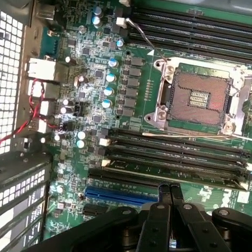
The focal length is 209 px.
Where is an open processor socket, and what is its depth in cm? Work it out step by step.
Location: (196, 98)
Edge pixels: (159, 90), (238, 103)
Span in pixels = √((238 − 159)² + (103 − 90)²) = 80 px
Real span ≈ 8.0 cm
Depth = focal length × real span ÷ span in pixels = 209 × 8.0 ÷ 80 = 20.9 cm
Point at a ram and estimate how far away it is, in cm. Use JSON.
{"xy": [196, 177], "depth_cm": 20.4}
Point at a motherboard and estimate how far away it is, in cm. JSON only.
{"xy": [91, 77], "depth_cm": 21.5}
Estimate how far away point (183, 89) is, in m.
0.213
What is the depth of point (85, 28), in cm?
21.0
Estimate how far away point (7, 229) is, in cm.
17.0
